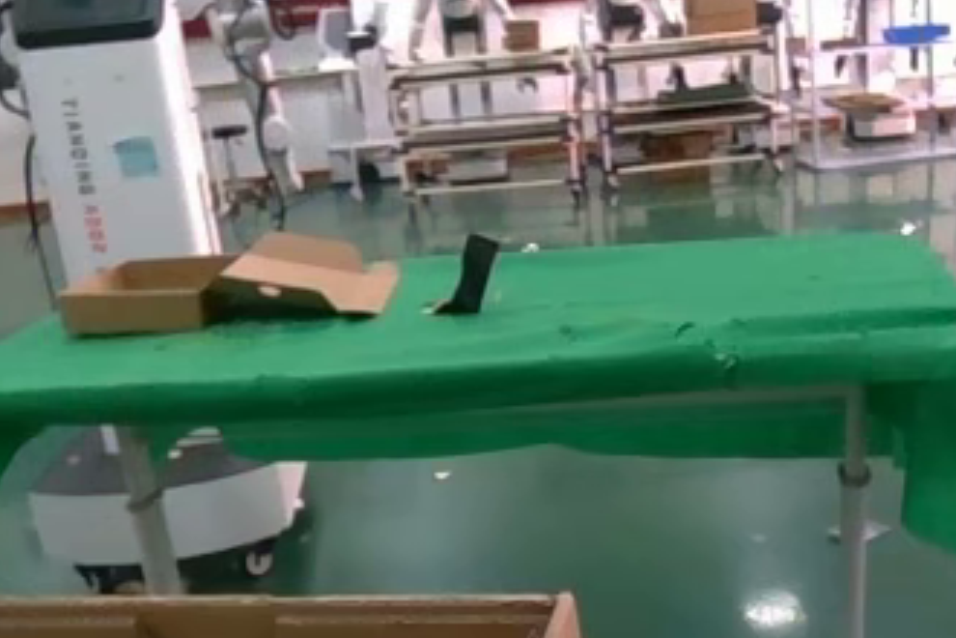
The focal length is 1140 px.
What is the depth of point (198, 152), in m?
2.276
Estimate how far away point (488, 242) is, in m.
1.373
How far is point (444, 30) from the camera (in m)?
5.981
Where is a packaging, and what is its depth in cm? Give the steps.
Position in the image: (294, 276)
Endpoints: (61, 297), (396, 267)
Apparent size = sqrt((396 - 61)^2 + (297 - 267)^2) = 336 px
Real size ≈ 44.3 cm
Distance from the camera = focal length * real size / apparent size = 1140 * 44.3 / 336 = 150.3 cm
